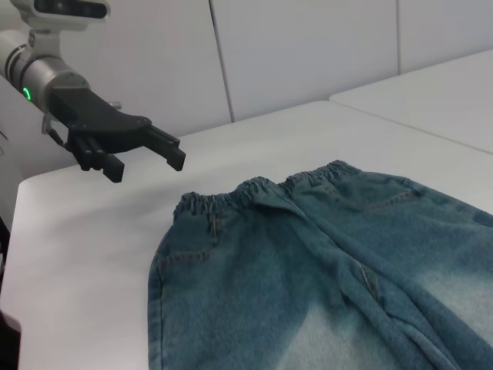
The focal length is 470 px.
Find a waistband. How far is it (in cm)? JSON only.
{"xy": [240, 198], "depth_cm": 55.1}
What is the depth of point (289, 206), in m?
0.501
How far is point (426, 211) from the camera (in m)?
0.472
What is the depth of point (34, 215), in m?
0.650
